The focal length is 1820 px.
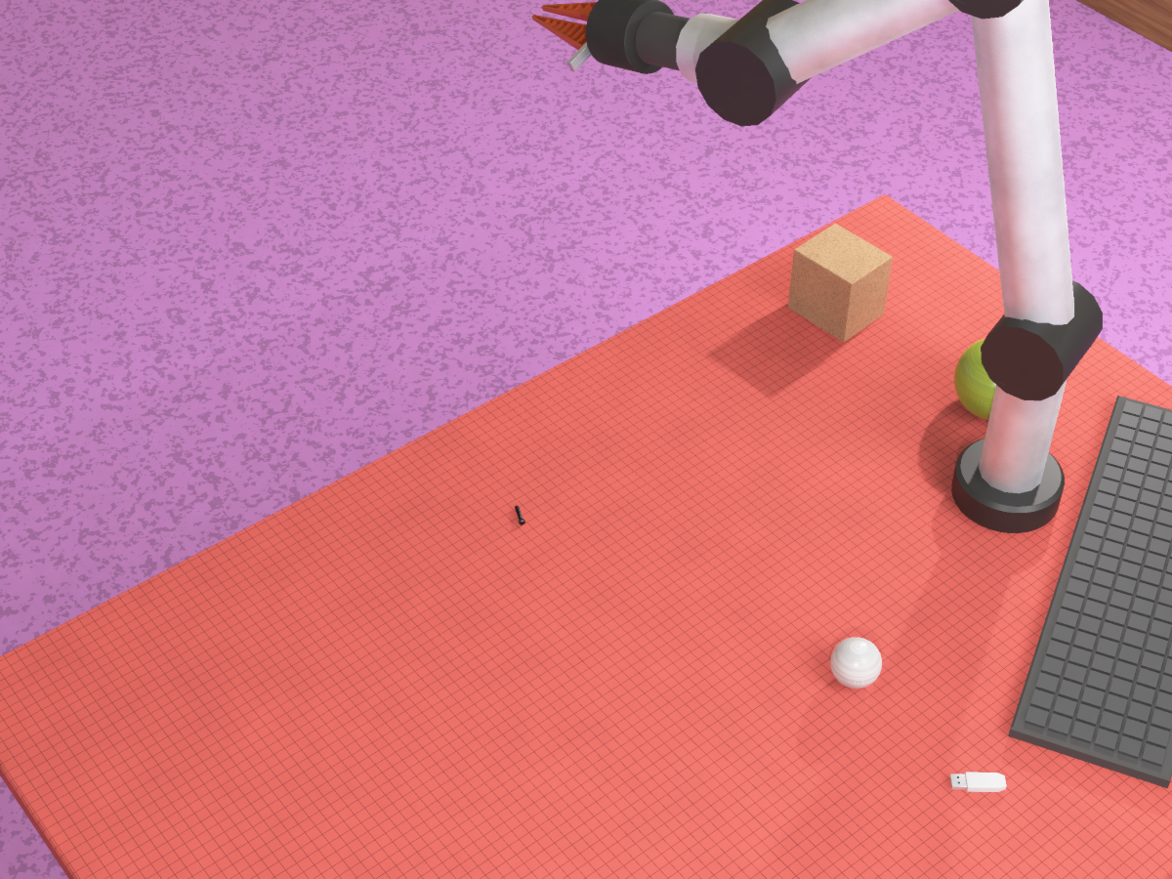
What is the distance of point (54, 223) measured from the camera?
9.830 ft

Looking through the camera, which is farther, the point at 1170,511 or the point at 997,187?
the point at 1170,511

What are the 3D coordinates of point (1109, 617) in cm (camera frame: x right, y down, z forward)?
(45.1, 15.3, 156.2)

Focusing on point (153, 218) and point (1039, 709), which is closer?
point (1039, 709)

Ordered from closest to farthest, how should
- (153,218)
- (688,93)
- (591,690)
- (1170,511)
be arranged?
(591,690) < (1170,511) < (153,218) < (688,93)

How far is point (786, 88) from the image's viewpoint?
1.445 meters

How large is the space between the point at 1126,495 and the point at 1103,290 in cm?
128.4

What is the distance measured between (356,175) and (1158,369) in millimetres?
1347

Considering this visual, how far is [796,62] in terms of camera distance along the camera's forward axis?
1432 mm

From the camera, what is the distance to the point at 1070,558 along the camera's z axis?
1.615 metres

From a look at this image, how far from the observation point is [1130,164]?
10.219ft

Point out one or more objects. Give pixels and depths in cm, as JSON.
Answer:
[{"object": "plug", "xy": [979, 781], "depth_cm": 145.3}, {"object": "ball", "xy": [856, 662], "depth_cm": 150.0}]

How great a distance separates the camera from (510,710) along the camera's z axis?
1.512 meters

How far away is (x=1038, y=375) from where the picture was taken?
1.523 m

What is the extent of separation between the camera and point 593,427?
1.754 metres

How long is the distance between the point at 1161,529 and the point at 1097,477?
0.269 feet

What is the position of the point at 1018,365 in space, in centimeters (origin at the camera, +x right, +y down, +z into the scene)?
(36.4, -6.2, 152.9)

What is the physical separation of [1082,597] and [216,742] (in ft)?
2.459
